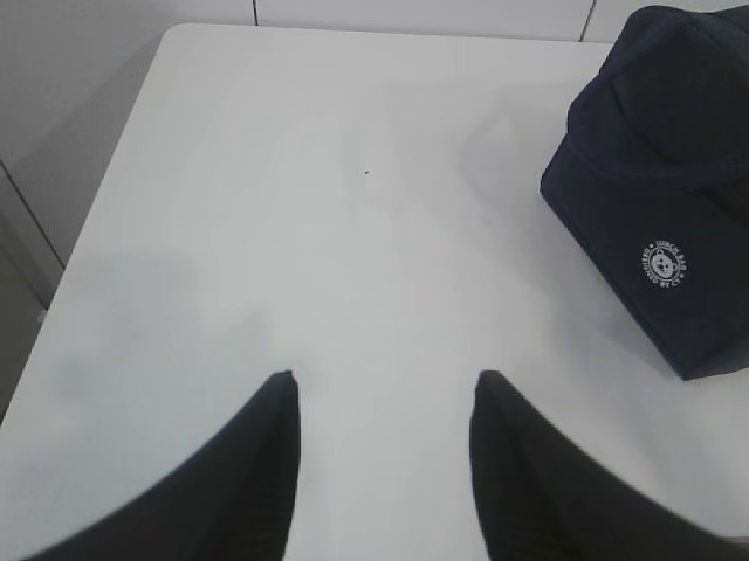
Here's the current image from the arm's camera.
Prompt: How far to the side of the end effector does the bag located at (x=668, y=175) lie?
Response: Right: 16.9 cm

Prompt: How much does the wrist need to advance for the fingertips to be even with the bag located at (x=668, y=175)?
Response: 23.7 cm

